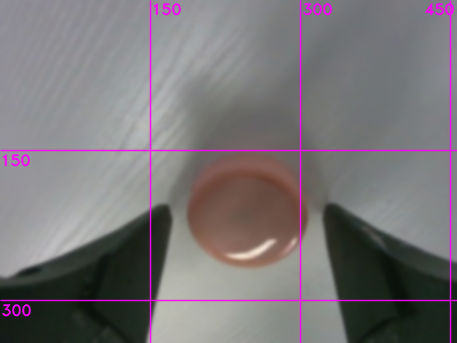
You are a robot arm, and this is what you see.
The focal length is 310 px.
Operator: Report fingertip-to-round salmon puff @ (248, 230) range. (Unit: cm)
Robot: 1.3 centimeters
